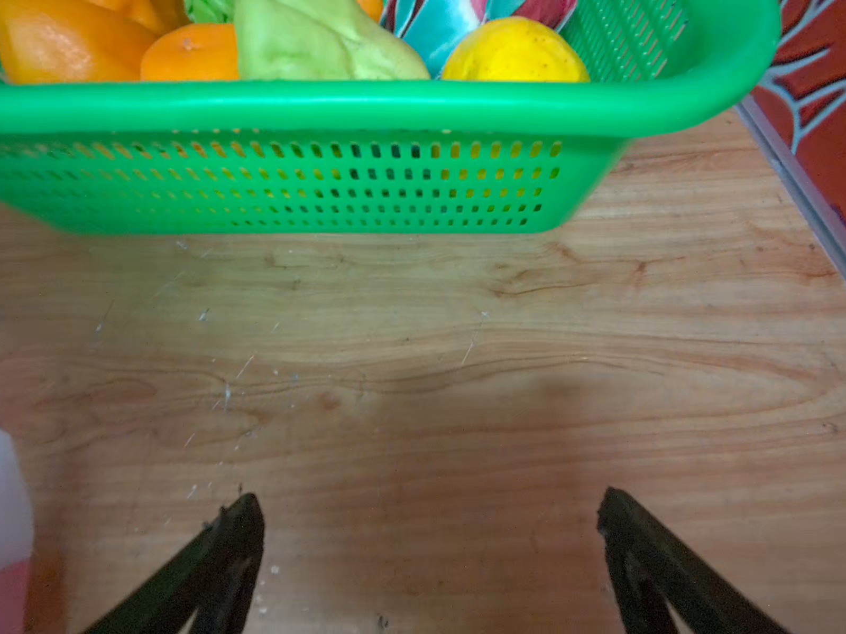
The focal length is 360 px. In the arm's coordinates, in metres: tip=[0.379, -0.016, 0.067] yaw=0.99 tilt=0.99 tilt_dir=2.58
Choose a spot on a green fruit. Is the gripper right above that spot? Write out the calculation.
Green fruit: pixel (305, 40)
Spot straight below the gripper: (440, 521)
Offset right in the picture ≈ -0.059 m
Offset up in the picture ≈ 0.168 m
Picture right, in the arm's axes = (cos(yaw), sin(yaw)) = (cos(0.99), sin(0.99)) = (0.549, 0.836)
Picture up, in the arm's axes = (-sin(yaw), cos(yaw)) = (-0.836, 0.549)
Move = offset right * picture right + offset up * picture up = -0.059 * (0.549, 0.836) + 0.168 * (-0.836, 0.549) = (-0.173, 0.043) m
Target = tip + move = (0.379, -0.016) + (-0.173, 0.043) = (0.206, 0.027) m
Length of the move = sqrt((-0.173)^2 + 0.043^2) = 0.178 m
Lined up (within 0.02 m)? 0.178 >= 0.02, so no
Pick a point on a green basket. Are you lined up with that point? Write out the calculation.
Green basket: pixel (241, 157)
Spot straight below the gripper: (440, 521)
Offset right in the picture ≈ -0.077 m
Offset up in the picture ≈ 0.114 m
Picture right, in the arm's axes = (cos(yaw), sin(yaw)) = (cos(0.99), sin(0.99)) = (0.549, 0.836)
Picture up, in the arm's axes = (-sin(yaw), cos(yaw)) = (-0.836, 0.549)
Move = offset right * picture right + offset up * picture up = -0.077 * (0.549, 0.836) + 0.114 * (-0.836, 0.549) = (-0.138, -0.002) m
Target = tip + move = (0.379, -0.016) + (-0.138, -0.002) = (0.241, -0.018) m
Length of the move = sqrt((-0.138)^2 + (-0.002)^2) = 0.138 m
Lined up (within 0.02 m)? 0.138 >= 0.02, so no
